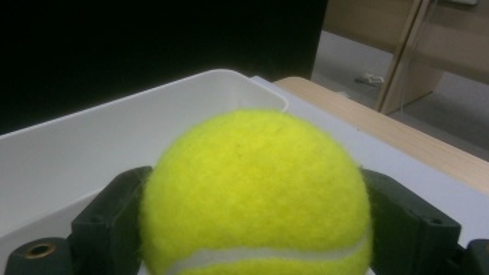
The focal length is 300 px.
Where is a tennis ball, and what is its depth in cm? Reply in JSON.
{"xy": [257, 230], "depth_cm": 6.7}
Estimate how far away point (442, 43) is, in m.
1.311
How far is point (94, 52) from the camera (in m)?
1.020
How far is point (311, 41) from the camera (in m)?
1.298
